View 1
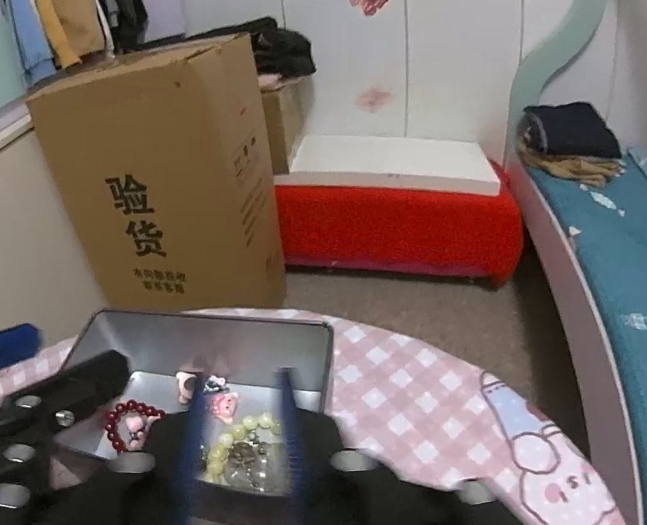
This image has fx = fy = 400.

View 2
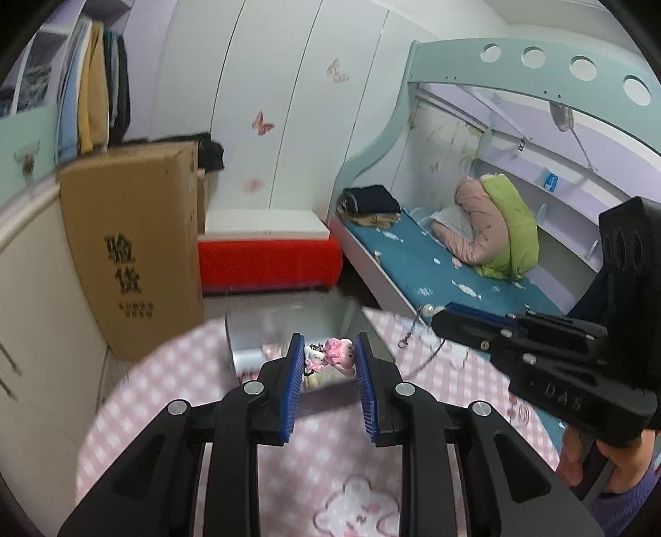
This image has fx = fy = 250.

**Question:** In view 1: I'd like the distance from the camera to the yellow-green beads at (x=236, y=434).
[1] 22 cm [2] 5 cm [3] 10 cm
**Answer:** 1

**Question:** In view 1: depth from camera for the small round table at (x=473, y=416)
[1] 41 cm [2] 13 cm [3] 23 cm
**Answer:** 3

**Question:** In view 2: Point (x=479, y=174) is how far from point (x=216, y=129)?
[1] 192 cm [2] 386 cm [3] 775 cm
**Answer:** 1

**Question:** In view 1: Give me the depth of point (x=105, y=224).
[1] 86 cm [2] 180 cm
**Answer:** 1

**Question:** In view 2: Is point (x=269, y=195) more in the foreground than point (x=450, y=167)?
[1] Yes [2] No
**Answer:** 1

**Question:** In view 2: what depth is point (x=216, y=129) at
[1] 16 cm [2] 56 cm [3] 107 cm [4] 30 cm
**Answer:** 3

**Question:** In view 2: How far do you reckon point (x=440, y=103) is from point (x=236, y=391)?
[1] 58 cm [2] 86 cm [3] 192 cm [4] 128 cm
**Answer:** 3

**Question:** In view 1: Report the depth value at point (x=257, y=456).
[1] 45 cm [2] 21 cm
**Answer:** 2

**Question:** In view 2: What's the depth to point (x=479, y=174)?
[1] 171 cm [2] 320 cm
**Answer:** 1

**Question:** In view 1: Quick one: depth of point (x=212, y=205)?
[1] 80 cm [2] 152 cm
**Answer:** 1

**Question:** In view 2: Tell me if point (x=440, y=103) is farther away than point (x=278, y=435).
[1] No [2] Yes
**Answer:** 2

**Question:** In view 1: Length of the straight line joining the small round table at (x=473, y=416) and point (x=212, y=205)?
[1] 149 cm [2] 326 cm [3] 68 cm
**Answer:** 3

